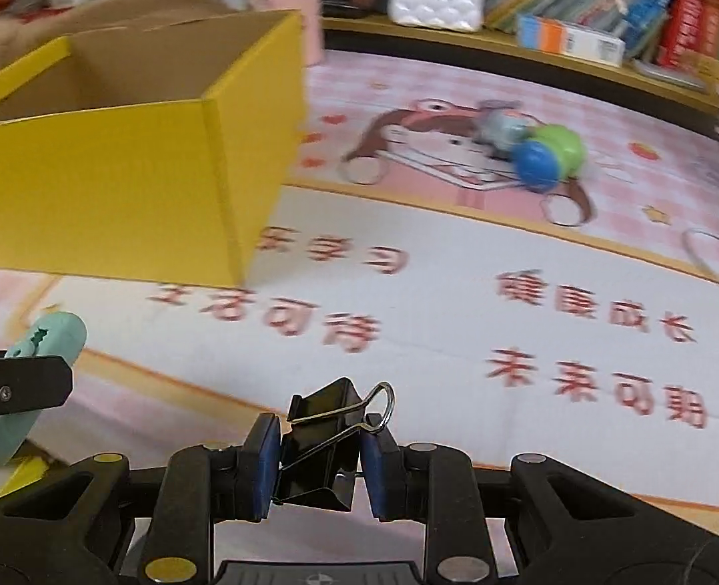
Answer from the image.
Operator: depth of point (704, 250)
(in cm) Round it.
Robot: 34 cm.
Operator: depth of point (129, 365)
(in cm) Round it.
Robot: 24 cm.
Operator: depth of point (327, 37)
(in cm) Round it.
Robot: 66 cm.
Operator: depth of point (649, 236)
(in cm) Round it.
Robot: 34 cm.
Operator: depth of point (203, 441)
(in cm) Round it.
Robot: 21 cm.
